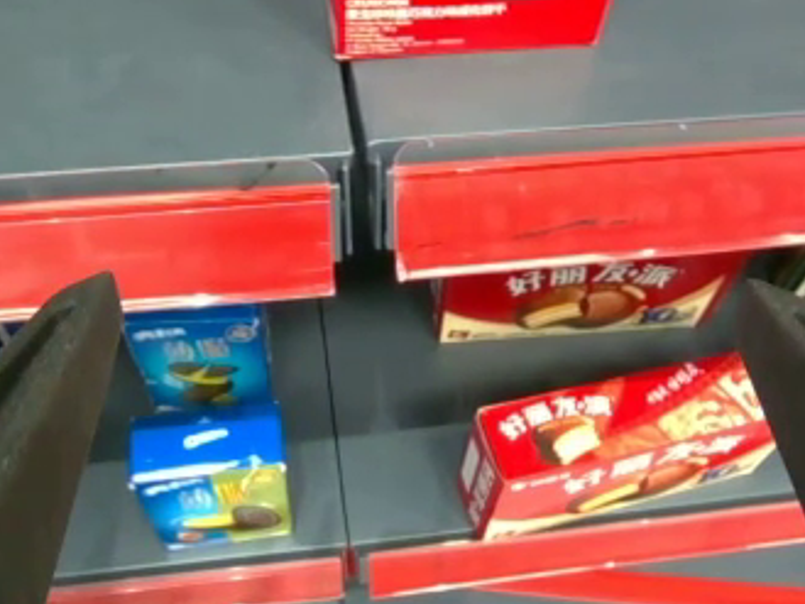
depth of the dark blue cracker box at (209,458) (inches): 20.9
gripper opening for the dark blue cracker box at (209,458) (inches): 4.0
the red box at (593,448) depth estimate (inches): 22.5
